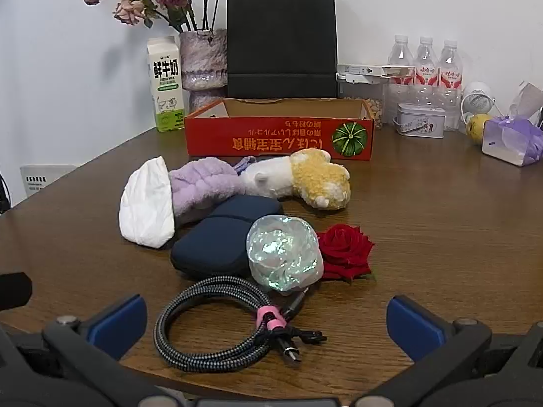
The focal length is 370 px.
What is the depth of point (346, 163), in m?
0.58
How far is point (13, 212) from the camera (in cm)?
47.1
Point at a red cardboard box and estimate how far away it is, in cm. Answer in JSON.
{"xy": [229, 127], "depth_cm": 60.9}
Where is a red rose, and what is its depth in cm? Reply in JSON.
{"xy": [345, 248], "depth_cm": 30.5}
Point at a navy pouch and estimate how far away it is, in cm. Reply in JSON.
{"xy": [212, 248], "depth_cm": 31.5}
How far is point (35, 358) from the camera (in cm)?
7.1
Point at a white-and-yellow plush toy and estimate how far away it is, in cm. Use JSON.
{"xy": [306, 174], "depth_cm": 42.1}
